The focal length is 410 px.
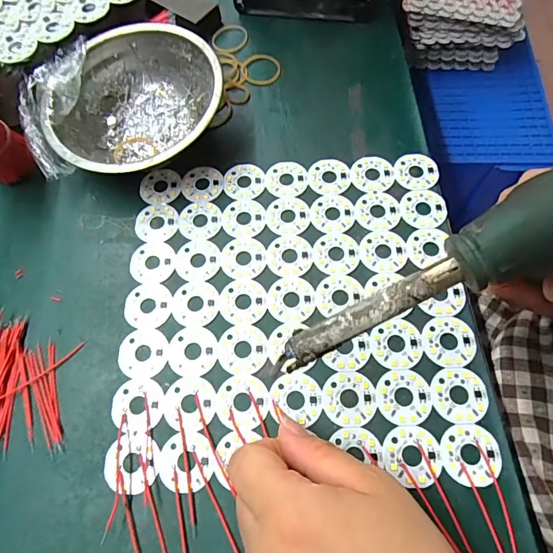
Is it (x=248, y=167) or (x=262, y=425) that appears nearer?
(x=262, y=425)

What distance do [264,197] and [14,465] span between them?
224mm

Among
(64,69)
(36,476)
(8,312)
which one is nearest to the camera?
(36,476)

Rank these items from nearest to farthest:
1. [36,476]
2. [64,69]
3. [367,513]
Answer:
[367,513] → [36,476] → [64,69]

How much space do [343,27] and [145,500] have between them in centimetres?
38.6

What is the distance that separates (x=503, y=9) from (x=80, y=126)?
0.90 m

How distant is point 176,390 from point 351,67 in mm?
288

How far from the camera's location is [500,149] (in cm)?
86.7

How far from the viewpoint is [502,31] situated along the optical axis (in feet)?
2.78

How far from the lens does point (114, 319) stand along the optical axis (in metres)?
0.26

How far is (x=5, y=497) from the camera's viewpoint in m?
0.23

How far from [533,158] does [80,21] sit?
2.865 ft

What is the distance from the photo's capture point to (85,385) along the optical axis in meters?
0.25

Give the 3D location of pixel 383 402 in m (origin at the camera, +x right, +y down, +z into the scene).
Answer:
(0.061, 0.072, 0.234)

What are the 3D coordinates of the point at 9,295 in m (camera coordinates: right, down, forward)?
(-0.178, 0.012, 0.272)

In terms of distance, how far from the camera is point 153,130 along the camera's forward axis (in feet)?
1.04

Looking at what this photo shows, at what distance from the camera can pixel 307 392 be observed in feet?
0.78

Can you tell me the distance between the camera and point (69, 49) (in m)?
0.30

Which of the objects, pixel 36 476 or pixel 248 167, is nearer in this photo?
pixel 36 476

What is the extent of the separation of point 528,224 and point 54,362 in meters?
0.27

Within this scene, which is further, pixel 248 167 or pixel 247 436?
pixel 248 167

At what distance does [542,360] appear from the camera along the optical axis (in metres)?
0.29

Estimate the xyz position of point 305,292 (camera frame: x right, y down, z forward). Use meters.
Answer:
(0.018, 0.010, 0.262)
